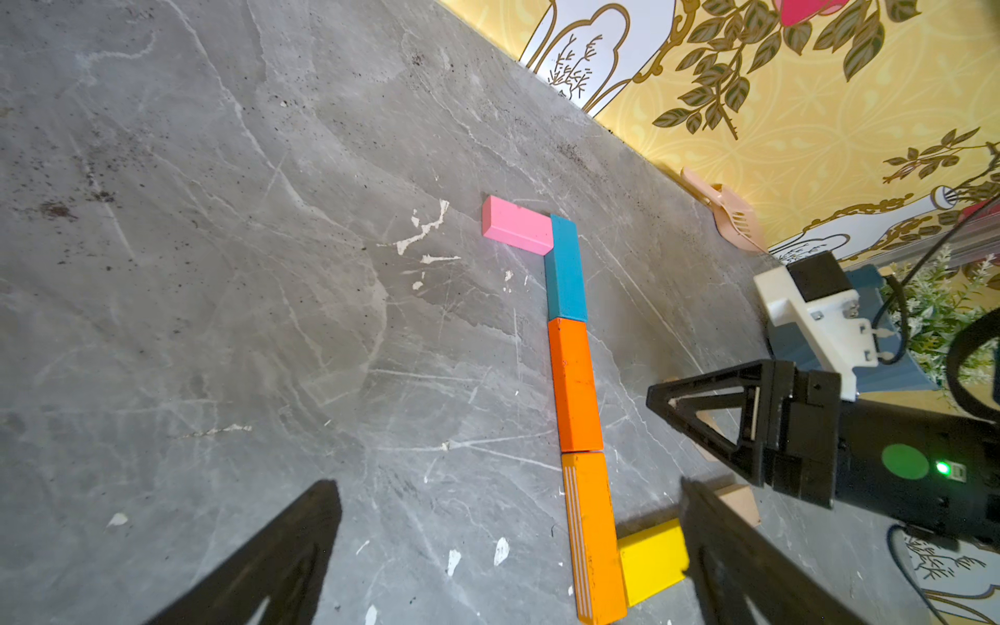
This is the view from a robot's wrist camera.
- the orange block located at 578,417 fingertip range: 16.0cm.
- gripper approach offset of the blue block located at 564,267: 20.8cm.
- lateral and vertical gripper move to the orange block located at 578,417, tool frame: Right: 5.3cm, then down: 8.9cm.
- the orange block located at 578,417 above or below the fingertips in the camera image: Above.
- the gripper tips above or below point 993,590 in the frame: Above.
